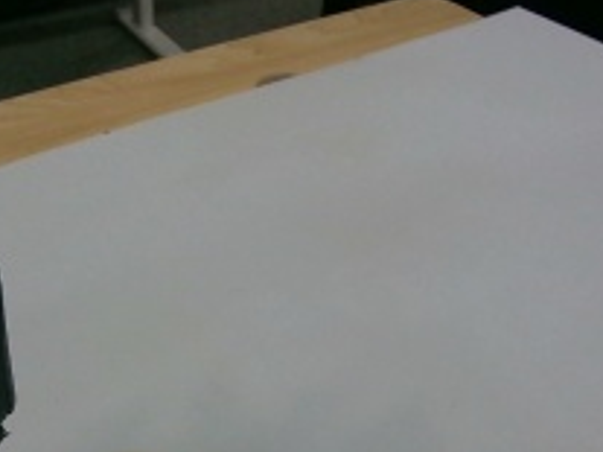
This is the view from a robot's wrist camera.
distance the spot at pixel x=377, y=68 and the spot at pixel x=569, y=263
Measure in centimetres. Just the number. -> 20.9
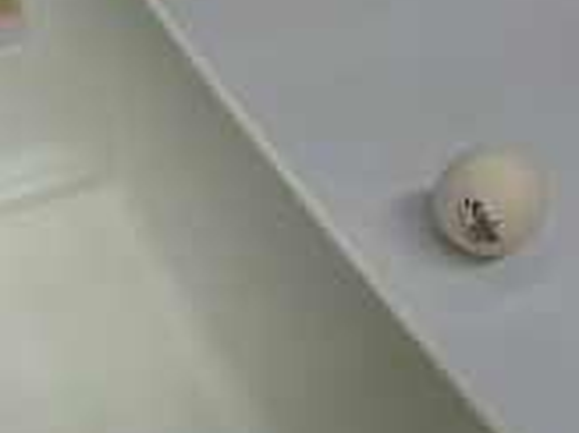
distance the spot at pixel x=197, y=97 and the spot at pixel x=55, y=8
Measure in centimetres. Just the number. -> 9.0
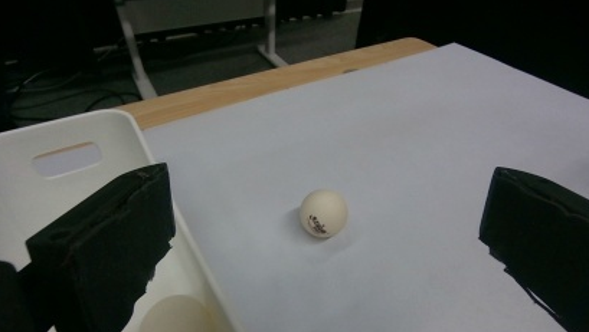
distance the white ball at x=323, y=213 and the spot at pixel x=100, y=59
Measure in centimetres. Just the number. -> 195.7
